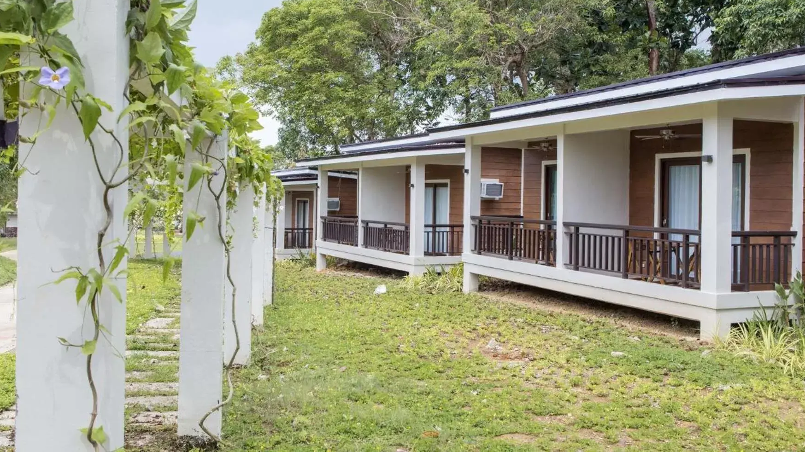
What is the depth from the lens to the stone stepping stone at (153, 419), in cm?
482.0
